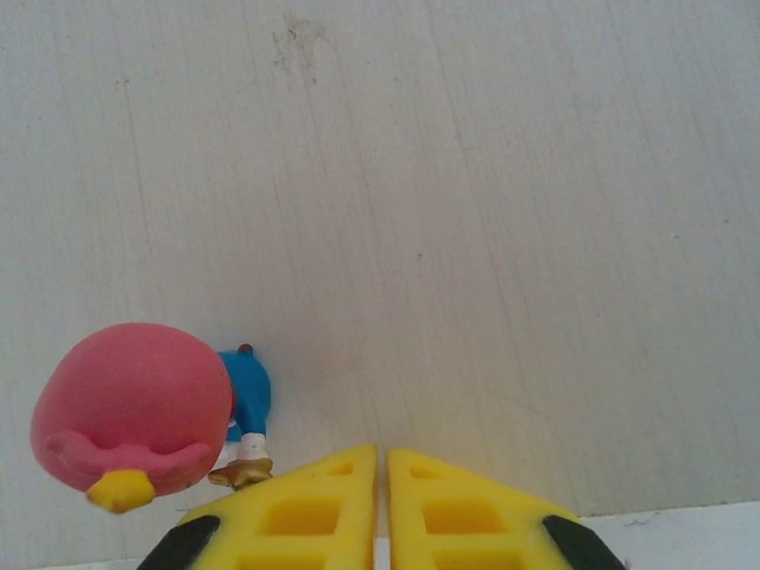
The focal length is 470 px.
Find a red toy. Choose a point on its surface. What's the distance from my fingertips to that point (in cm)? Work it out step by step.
Where the fingertips would meet: at (382, 469), depth ≈ 9.3 cm
Red toy: at (109, 438), depth ≈ 6.7 cm
Ahead = object depth - fingertip depth = 6.7 - 9.3 = -2.6 cm
Right of the fingertips ≈ -3.9 cm
Down from the fingertips ≈ -1.4 cm
Straight-line distance = sqrt(ahead^2 + right^2 + down^2) = sqrt((-2.6)^2 + (-3.9)^2 + (-1.4)^2) = 4.9 cm
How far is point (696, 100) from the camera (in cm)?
8.1
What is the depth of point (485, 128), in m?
0.092
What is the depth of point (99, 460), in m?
0.064
